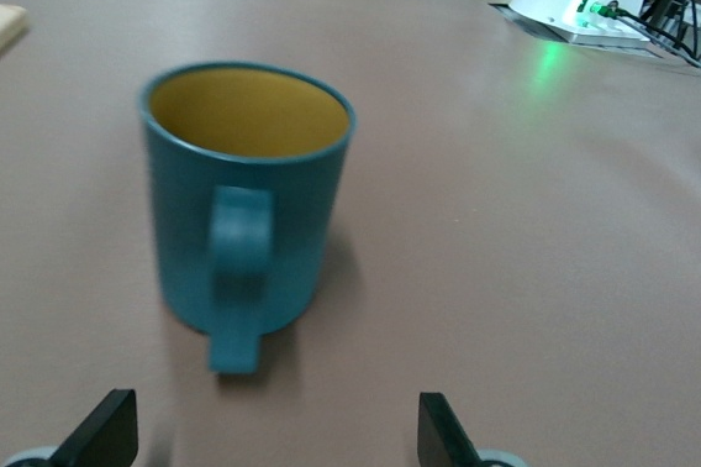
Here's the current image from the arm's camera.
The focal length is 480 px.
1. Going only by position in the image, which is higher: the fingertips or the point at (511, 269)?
The point at (511, 269).
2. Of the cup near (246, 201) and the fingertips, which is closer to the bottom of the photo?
The fingertips.
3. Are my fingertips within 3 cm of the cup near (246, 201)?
No.
